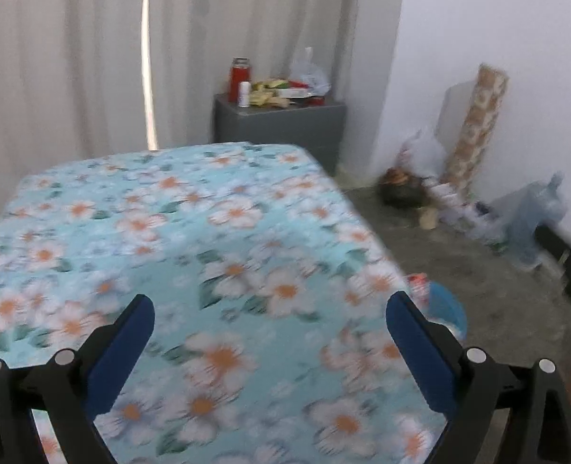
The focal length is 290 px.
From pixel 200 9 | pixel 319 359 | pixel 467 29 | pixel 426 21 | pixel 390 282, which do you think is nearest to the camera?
pixel 319 359

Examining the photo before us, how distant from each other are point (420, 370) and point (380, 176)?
5.118 feet

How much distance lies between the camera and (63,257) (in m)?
0.298

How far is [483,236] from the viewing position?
1207 millimetres

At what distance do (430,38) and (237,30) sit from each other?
0.950m

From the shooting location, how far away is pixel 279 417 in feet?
0.691

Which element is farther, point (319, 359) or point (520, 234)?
point (520, 234)

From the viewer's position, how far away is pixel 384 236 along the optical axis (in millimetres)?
1190

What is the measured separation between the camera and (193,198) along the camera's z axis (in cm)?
42.7

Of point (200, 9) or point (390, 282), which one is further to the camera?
point (200, 9)

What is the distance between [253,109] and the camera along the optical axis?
3.504ft

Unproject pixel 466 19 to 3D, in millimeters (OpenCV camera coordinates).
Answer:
(1058, -1181, 1085)

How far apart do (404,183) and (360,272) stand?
1.090 m

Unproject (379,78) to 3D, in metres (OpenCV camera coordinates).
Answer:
(0.452, -0.716, 1.190)

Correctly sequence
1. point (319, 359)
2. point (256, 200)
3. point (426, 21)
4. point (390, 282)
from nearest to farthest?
point (319, 359) → point (390, 282) → point (256, 200) → point (426, 21)

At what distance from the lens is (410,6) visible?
92.4 centimetres

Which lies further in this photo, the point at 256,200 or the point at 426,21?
the point at 426,21

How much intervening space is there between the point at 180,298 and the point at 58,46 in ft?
3.580

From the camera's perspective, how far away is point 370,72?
3.999 feet

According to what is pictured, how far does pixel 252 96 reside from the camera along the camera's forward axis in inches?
43.10

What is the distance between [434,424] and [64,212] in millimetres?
558

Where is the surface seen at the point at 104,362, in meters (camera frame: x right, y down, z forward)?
(-0.050, 0.038, 0.065)

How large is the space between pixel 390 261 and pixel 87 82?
1.172m
